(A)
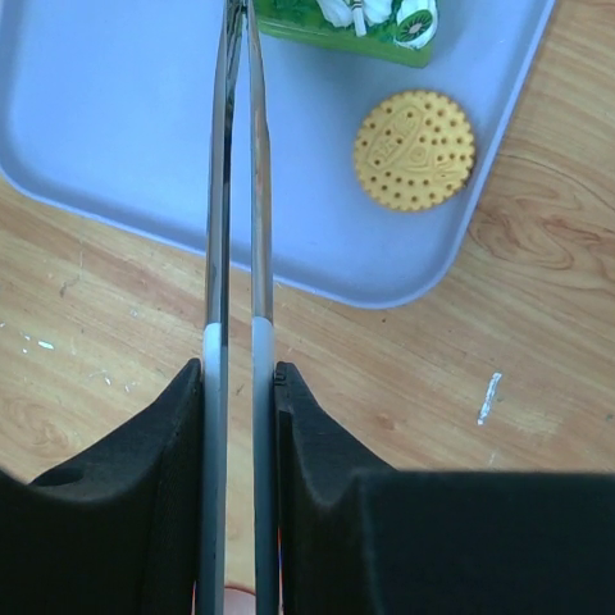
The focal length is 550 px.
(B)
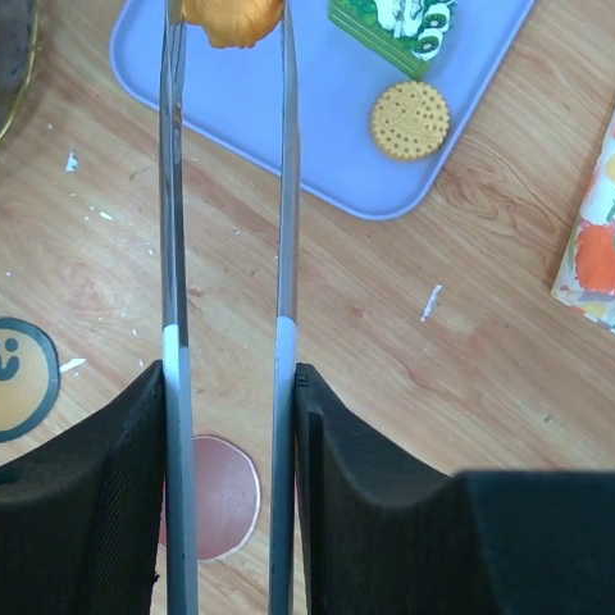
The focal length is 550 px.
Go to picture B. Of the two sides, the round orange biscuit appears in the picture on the right.
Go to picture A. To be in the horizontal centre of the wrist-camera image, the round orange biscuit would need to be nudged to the left.
